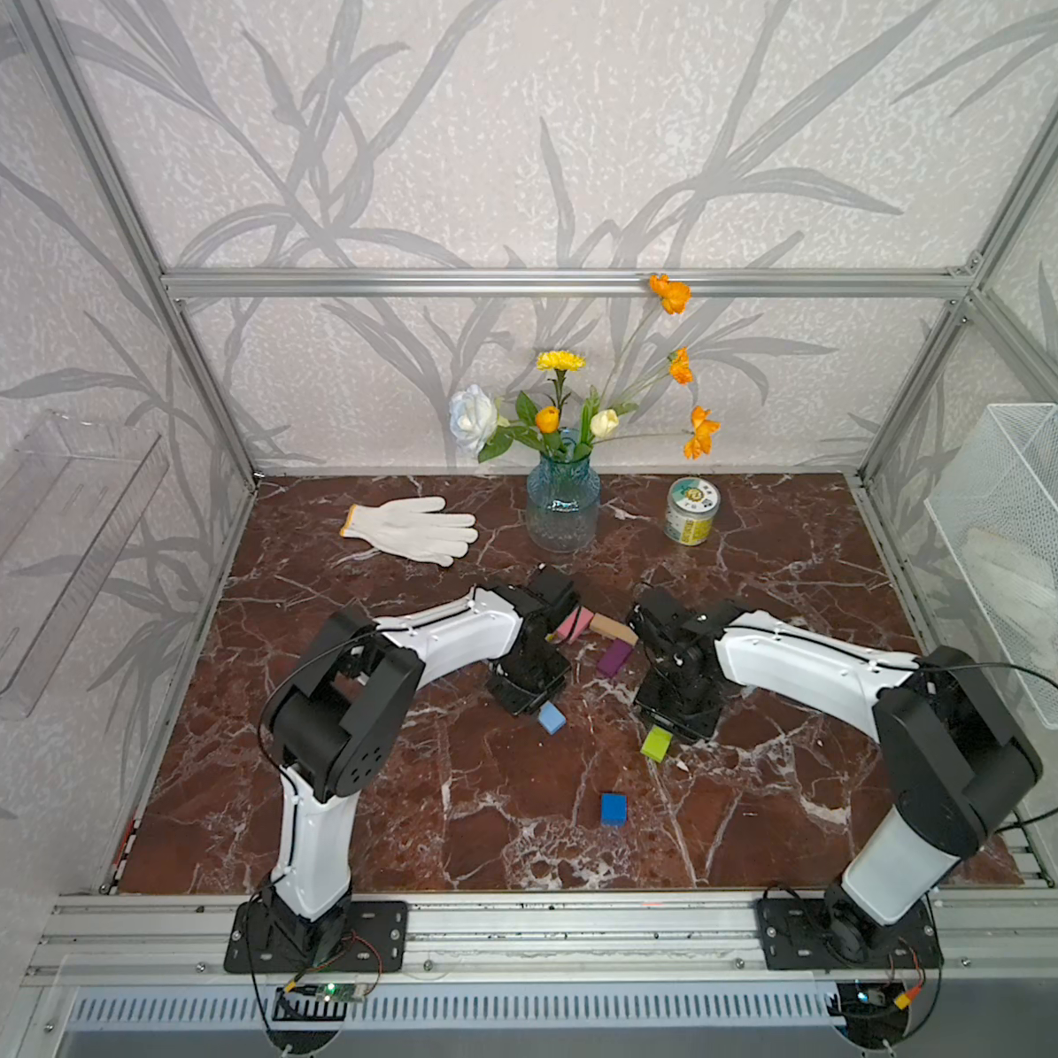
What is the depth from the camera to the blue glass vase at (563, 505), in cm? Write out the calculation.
Physical span: about 11.4 cm
Edges: (528, 505), (598, 505)
Span in pixels = 598 - 528 = 70 px
Focal length: about 650 px
Distance = focal length * physical span / span in pixels = 650 * 11.4 / 70 = 105.9 cm
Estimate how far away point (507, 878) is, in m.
0.796
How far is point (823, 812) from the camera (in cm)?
84.8
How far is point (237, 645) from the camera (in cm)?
100.4
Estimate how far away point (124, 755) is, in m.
0.909
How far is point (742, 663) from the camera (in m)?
0.627
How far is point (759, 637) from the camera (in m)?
0.616
